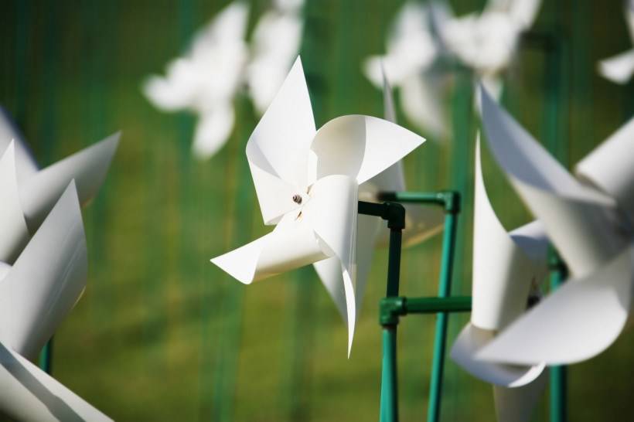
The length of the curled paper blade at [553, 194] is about 18.5 centimetres.
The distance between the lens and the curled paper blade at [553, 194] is 92.0 centimetres.
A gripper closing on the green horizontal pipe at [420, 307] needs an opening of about 1.6 centimetres.
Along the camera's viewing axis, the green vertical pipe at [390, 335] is 109.6 centimetres out.
